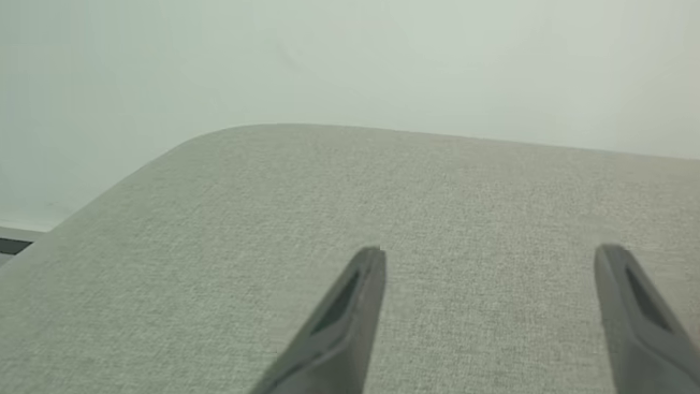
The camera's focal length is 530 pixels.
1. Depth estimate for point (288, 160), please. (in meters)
0.438 m
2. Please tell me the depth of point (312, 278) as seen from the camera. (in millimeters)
293 mm
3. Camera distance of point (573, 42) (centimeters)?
56.8 cm
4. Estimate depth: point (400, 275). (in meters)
0.285 m
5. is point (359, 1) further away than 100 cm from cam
No
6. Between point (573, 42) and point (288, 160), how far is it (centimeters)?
36.0 cm
